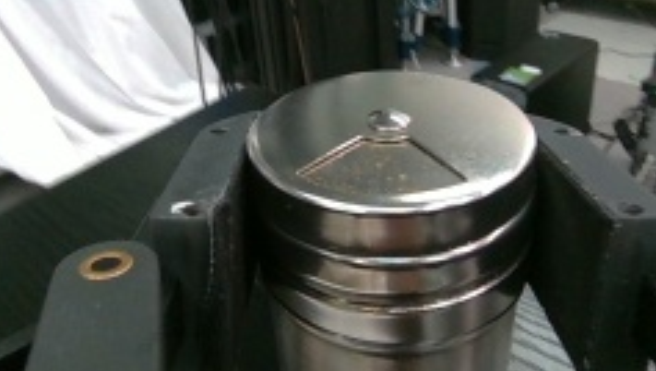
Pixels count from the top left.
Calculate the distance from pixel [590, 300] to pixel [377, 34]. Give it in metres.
2.065 m
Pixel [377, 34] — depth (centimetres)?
206.2 cm
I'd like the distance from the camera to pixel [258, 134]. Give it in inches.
3.4 in
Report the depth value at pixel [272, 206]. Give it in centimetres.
7.6 cm
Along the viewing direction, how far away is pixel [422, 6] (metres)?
2.205 m
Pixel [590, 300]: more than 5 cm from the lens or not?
Yes
